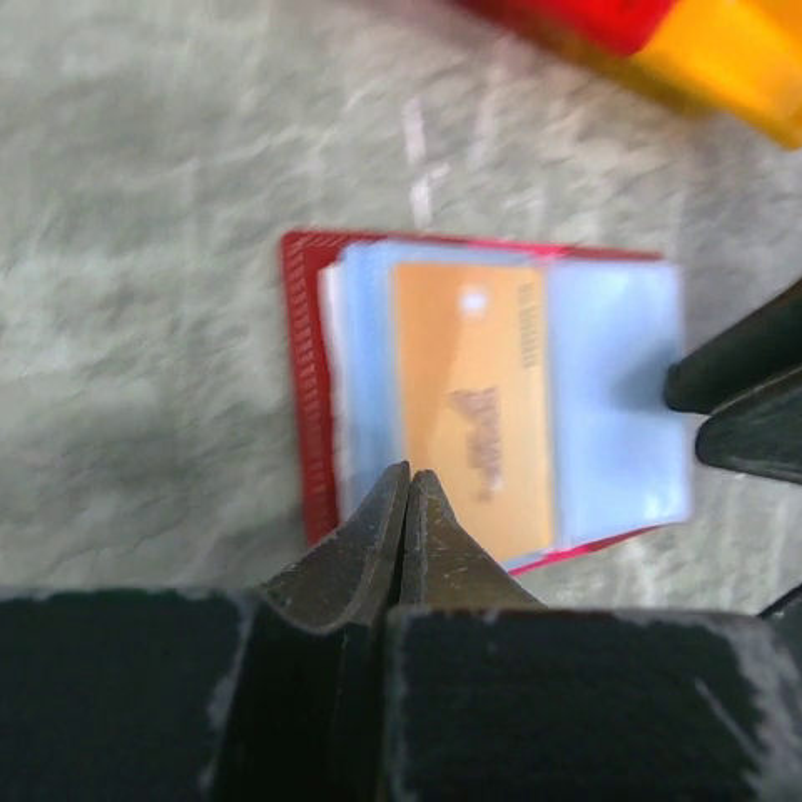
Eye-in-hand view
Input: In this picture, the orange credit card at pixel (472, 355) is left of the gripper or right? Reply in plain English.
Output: That's right.
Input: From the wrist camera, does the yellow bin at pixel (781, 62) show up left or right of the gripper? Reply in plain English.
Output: Confirmed: right.
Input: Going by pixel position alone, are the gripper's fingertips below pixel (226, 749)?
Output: No.
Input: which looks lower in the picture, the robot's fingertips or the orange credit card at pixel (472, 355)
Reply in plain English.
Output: In the picture, the robot's fingertips appear lower than the orange credit card at pixel (472, 355).
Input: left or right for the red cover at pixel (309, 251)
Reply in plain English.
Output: Hmm, left.
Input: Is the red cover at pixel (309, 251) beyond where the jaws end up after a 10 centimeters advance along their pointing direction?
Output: no
